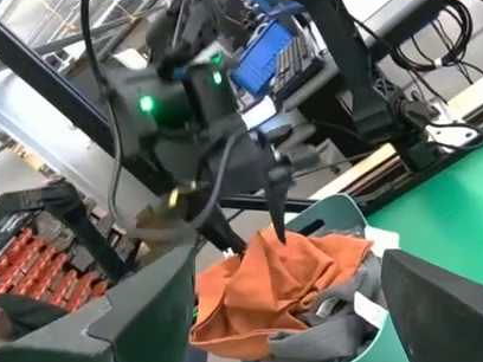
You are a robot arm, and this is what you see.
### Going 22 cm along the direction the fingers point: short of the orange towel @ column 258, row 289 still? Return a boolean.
true

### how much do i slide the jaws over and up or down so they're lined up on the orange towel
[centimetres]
1 to the left; 19 down

